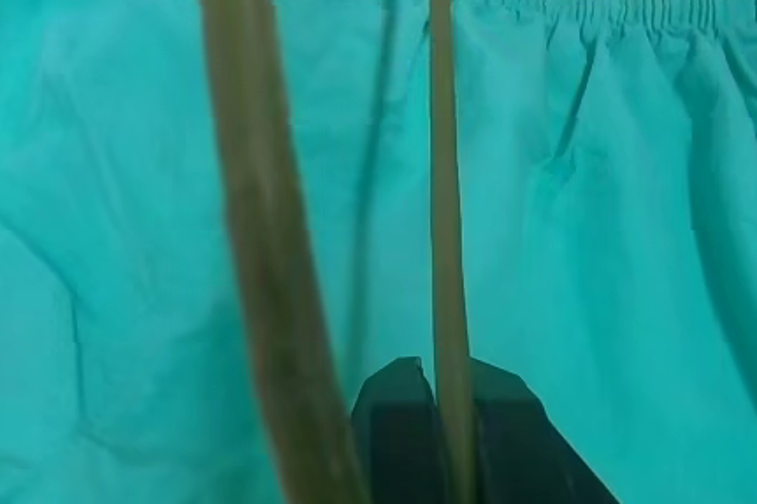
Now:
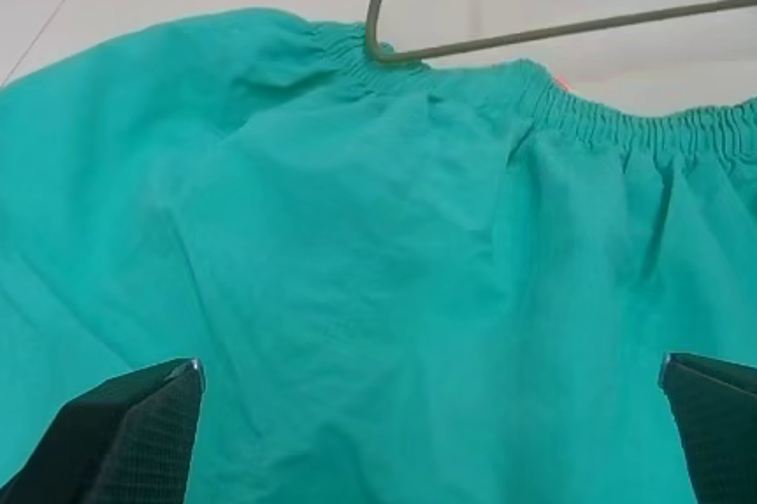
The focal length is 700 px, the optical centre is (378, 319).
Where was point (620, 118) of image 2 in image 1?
out of view
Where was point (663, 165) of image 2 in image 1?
[588, 38]
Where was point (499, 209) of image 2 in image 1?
[414, 80]
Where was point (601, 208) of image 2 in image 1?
[519, 80]
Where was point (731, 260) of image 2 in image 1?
[646, 138]
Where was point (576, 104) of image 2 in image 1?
out of view
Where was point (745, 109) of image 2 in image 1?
out of view
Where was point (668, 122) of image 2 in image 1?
out of view
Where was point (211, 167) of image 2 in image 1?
[112, 30]
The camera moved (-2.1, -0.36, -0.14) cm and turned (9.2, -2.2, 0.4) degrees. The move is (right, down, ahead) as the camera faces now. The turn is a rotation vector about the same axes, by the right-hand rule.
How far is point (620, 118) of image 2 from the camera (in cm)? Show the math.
Match in image 1: out of view, so can't triangulate
Estimated depth ≈ 26.2 cm
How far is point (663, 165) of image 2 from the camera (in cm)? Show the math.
Match in image 1: (588, 38)
Lens distortion: small
With the camera's turn undone = (588, 38) rotated by (-9.2, 2.2, -0.4) degrees = (605, 158)
Parallax in x = 605 - 663 = -58 px
Pixels from centre = 605 - 378 = 227 px
Depth = (focal length · move right - pixels from centre · move ahead) / parallax = (700 · (-2.1) - 227 · (-0.14)) / (-58) = (-1470 - (-31.78)) / (-58) = -1438.22 / (-58) = 24.8 cm
